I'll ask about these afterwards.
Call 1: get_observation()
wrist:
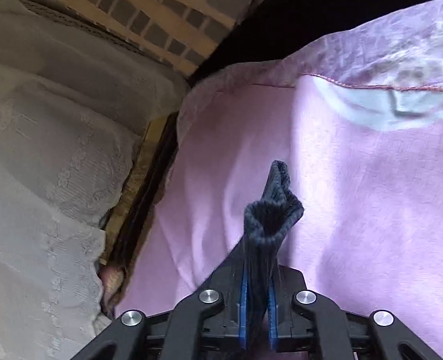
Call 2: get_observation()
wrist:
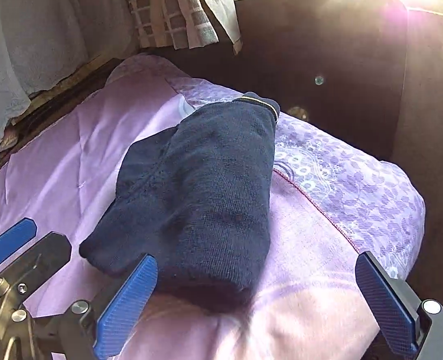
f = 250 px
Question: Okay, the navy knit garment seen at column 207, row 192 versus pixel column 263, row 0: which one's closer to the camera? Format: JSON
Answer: {"result": "navy knit garment seen at column 207, row 192"}

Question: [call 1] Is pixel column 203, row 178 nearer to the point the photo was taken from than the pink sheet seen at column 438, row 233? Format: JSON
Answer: {"result": false}

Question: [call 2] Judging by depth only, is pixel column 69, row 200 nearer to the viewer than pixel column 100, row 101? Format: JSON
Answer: {"result": true}

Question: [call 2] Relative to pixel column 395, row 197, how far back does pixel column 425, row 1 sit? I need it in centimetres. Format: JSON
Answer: {"result_cm": 5.6}

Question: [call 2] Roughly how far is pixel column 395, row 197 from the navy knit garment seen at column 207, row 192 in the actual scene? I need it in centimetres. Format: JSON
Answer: {"result_cm": 16.7}

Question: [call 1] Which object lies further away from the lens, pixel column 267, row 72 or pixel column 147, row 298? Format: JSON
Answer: {"result": "pixel column 147, row 298"}

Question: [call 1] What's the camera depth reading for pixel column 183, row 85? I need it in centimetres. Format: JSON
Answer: {"result_cm": 56.6}

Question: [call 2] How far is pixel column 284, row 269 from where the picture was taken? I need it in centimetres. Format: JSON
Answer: {"result_cm": 17.0}

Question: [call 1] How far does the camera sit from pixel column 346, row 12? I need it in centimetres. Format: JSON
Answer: {"result_cm": 20.8}

